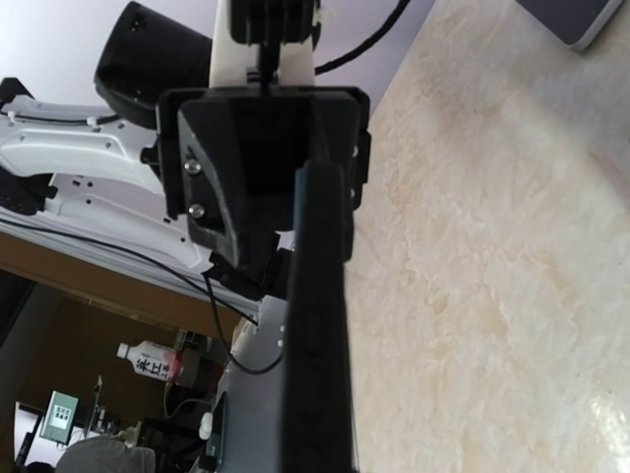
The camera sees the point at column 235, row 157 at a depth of 0.18 metres.
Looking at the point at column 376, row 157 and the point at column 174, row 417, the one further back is the point at column 174, row 417.
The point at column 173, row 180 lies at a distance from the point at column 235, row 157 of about 0.07 metres.
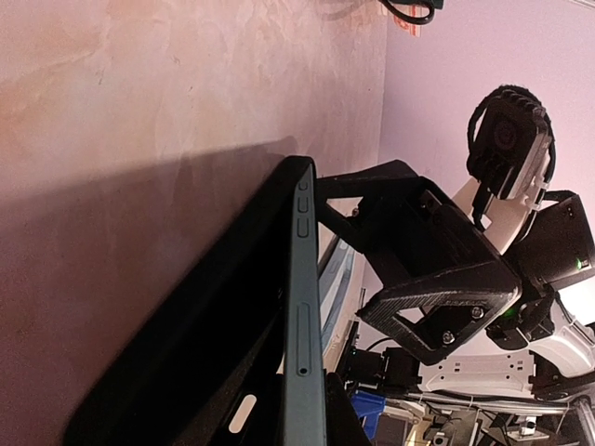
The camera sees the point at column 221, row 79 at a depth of 0.09 metres.
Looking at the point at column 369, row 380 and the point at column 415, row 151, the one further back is the point at column 415, row 151.
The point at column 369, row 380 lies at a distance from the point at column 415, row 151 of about 0.45 metres.
